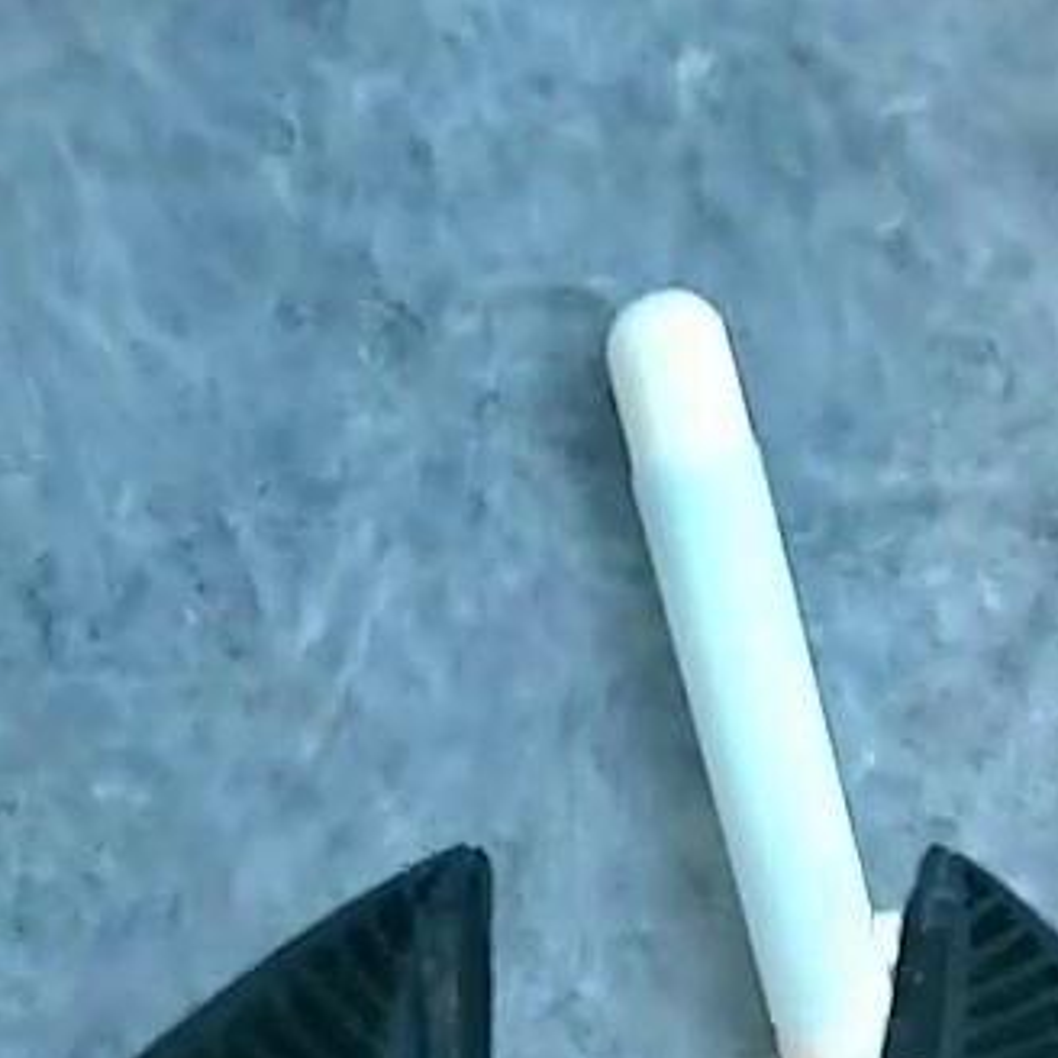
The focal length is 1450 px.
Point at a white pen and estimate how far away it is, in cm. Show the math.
Position in the image: (743, 675)
Edge pixels: (728, 849), (850, 818)
Size in the image = √((850 - 728)² + (849 - 818)²) = 126 px
True size ≈ 1.2 cm
Depth = focal length × true size / size in the image = 1450 × 1.2 / 126 = 13.8 cm
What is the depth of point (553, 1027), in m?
0.147
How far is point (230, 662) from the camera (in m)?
0.139
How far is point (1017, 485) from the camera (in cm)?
13.6
